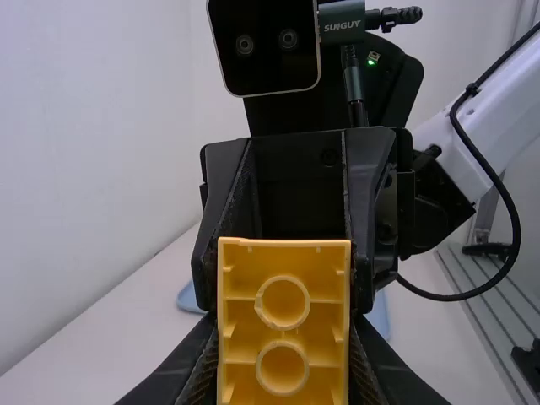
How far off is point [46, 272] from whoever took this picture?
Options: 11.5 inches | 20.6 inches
20.6 inches
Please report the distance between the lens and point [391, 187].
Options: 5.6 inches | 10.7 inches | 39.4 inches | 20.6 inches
5.6 inches
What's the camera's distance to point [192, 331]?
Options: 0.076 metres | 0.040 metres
0.076 metres
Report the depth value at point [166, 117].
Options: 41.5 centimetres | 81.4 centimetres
81.4 centimetres
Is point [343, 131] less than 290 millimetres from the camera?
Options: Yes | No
Yes
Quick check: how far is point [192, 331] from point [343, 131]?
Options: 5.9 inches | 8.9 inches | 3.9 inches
3.9 inches
